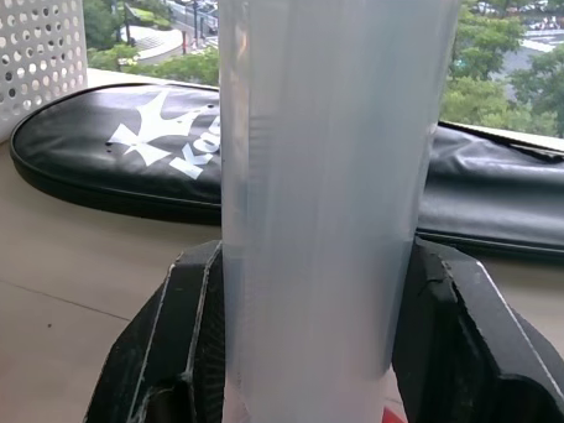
At what distance from the camera does the black bag located at [150, 155] appear?
(a) 563 mm
(b) 354 mm

(b) 354 mm

At what distance from the camera does the syringe located at [324, 184] appear?
(a) 117 mm
(b) 73 mm

(b) 73 mm

At what distance from the camera does point [497, 149] appear?
(a) 218 mm
(b) 363 mm

(b) 363 mm

At what distance from the camera does point [464, 228] appear?
(a) 80 mm
(b) 191 mm
(c) 294 mm
(d) 124 mm

(c) 294 mm

At what distance from the camera does point [98, 405] appear?
(a) 57 mm
(b) 37 mm
(c) 23 mm

(a) 57 mm

At what distance from the camera does point [408, 68] appear?
(a) 43 mm
(b) 115 mm
(c) 26 mm
(d) 71 mm

(d) 71 mm

Need depth of point [449, 157] from the camera.
(a) 187 mm
(b) 350 mm

(b) 350 mm

